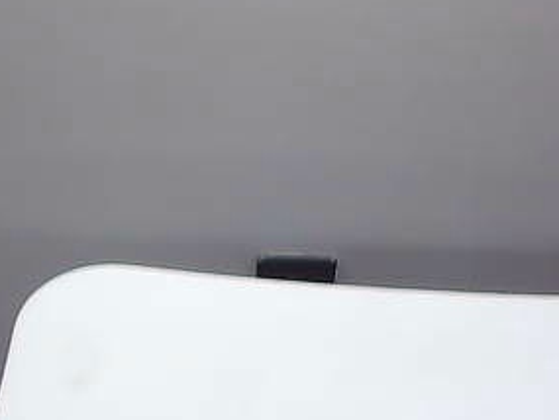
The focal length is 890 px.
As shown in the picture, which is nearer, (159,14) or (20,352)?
(20,352)

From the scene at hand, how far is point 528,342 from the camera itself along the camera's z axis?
1.647ft

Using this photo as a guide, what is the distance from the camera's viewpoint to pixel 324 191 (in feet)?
2.919

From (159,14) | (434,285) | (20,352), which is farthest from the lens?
(434,285)

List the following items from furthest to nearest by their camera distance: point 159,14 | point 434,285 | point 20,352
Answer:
point 434,285 → point 159,14 → point 20,352

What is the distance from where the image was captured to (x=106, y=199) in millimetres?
873

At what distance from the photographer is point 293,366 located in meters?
0.474

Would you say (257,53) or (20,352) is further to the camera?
(257,53)

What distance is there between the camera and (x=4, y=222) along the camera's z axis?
0.879m

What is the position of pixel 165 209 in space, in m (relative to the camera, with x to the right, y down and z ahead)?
(-0.114, -0.001, 0.887)

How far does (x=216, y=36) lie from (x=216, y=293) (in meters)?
0.334

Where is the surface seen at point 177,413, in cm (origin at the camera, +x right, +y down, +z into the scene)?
(-5.0, 9.9, 44.4)

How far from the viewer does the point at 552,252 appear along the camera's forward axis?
0.960 m

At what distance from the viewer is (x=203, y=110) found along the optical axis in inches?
32.41

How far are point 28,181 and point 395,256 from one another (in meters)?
0.383

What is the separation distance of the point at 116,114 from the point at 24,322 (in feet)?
1.215

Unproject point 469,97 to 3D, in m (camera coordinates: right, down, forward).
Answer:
(0.179, -0.106, 0.838)

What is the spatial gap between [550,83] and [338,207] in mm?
235

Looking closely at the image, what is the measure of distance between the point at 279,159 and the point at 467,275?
257mm

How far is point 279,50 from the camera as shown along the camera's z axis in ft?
2.598

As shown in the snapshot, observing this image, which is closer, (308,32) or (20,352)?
(20,352)

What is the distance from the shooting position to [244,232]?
912 millimetres

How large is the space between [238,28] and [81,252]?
295 millimetres
